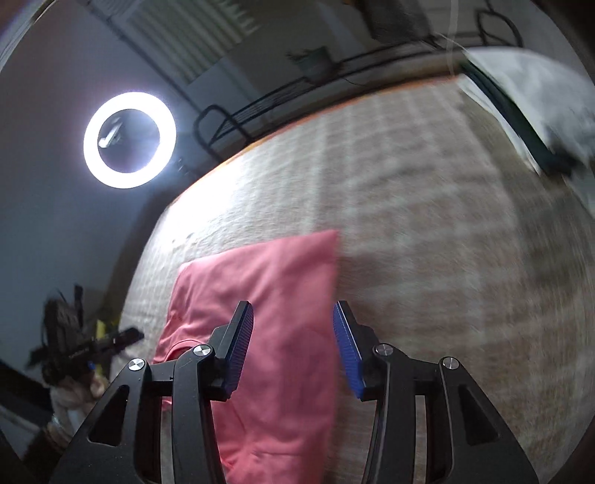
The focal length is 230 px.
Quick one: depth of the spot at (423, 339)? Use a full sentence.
The depth of the spot at (423, 339) is 12.5 cm.
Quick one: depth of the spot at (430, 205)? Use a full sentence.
The depth of the spot at (430, 205) is 16.7 cm.
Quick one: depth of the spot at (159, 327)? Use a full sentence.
The depth of the spot at (159, 327) is 30.8 cm.
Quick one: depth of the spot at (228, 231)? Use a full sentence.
The depth of the spot at (228, 231) is 30.9 cm.
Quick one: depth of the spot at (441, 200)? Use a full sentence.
The depth of the spot at (441, 200) is 16.3 cm.
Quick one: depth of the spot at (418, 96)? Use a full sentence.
The depth of the spot at (418, 96) is 24.4 cm.
